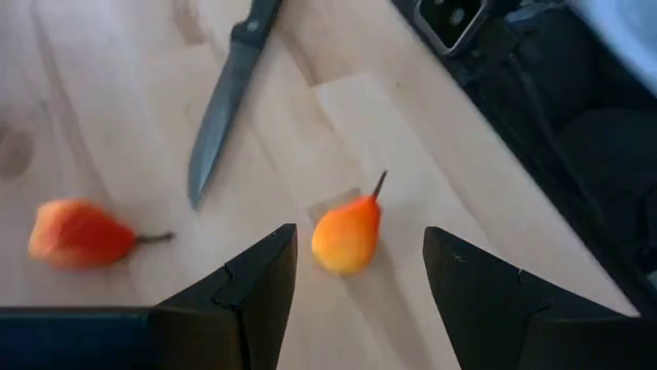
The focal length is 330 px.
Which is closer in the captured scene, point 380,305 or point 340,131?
point 380,305

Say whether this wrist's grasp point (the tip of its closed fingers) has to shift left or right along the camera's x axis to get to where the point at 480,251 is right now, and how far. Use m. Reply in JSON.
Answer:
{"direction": "right", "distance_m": 0.028}

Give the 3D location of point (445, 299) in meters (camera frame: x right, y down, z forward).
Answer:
(0.031, 0.030, 0.091)

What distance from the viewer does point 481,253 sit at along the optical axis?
8.4 cm

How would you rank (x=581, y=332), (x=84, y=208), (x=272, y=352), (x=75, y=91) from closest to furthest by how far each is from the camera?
(x=581, y=332) < (x=272, y=352) < (x=84, y=208) < (x=75, y=91)

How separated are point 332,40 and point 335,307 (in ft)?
0.567

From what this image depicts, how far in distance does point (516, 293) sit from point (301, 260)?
0.370ft

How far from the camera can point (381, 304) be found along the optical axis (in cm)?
16.1

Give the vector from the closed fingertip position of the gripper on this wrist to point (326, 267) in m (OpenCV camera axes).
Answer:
(-0.012, 0.020, 0.054)

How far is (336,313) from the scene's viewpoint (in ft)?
0.511

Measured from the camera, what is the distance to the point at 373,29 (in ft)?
0.781

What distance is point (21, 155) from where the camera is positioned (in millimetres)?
163

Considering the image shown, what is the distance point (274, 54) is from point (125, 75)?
0.088 metres

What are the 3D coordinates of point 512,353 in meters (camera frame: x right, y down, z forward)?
(0.035, 0.032, 0.063)

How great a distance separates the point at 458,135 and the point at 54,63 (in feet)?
0.795

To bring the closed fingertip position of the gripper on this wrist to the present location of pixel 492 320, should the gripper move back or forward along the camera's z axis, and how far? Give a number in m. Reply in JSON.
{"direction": "back", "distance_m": 0.041}

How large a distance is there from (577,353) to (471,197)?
0.501ft

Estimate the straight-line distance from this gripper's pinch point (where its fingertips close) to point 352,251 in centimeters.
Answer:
3.9

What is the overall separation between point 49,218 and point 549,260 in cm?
24.1

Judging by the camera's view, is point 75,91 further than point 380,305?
Yes

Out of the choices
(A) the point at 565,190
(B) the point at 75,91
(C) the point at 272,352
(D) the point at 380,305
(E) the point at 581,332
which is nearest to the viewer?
(E) the point at 581,332

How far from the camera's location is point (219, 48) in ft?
0.688

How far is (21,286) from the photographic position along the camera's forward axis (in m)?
0.141

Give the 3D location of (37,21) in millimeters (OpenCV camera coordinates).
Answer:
(-176, -100, 198)

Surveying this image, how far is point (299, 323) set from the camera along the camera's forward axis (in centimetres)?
15.2

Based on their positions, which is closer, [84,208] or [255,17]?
[84,208]

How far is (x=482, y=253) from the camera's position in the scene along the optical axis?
8.4 centimetres
